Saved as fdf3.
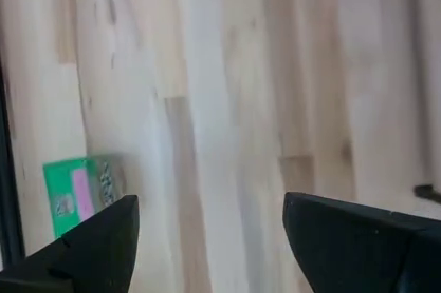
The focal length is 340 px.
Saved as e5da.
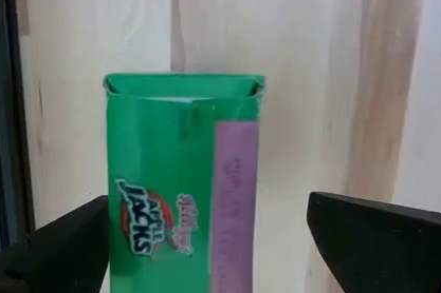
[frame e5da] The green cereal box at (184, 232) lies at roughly 9 centimeters from the camera.
